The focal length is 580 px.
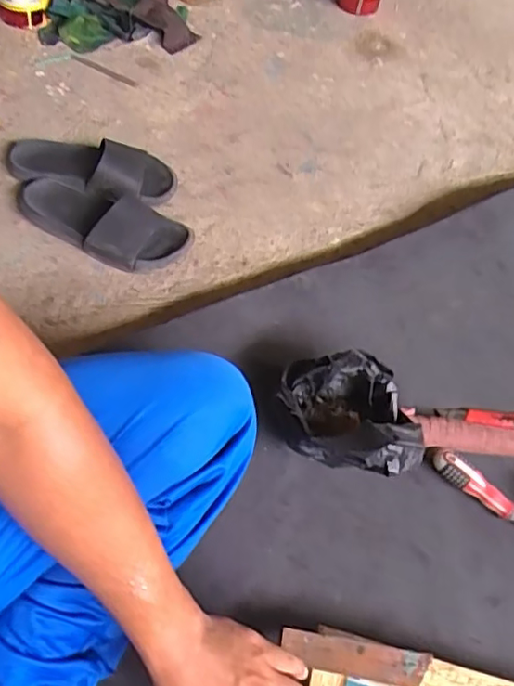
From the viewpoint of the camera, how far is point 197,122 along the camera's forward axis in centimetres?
103.2

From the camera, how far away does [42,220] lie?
0.843 metres

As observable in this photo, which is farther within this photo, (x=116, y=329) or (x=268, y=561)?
(x=116, y=329)

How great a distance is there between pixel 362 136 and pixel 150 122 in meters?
0.419

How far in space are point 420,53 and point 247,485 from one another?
3.375 feet

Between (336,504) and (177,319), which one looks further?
(177,319)

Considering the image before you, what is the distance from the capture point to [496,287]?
0.917m

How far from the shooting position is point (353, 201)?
1.041 metres

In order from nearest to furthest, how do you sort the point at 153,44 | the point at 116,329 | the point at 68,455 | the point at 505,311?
the point at 68,455
the point at 116,329
the point at 505,311
the point at 153,44

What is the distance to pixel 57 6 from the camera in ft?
3.416

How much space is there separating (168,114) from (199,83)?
11.9 cm

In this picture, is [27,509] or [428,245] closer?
[27,509]

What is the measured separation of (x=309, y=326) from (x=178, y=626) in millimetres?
441

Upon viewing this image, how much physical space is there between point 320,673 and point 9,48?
43.08 inches

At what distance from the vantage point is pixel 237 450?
59.0 cm

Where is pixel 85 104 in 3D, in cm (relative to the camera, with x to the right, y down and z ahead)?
(-30.9, -43.1, 100.2)

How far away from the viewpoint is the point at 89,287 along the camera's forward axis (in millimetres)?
831

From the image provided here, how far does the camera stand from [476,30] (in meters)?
1.366

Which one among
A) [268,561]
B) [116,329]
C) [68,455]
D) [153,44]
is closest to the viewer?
[68,455]

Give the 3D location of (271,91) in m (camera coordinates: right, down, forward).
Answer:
(0.028, -0.505, 1.122)

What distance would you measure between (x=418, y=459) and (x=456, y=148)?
0.723m

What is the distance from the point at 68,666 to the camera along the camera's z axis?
1.735 feet

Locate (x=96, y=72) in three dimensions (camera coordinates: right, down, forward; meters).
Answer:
(-0.304, -0.510, 1.042)
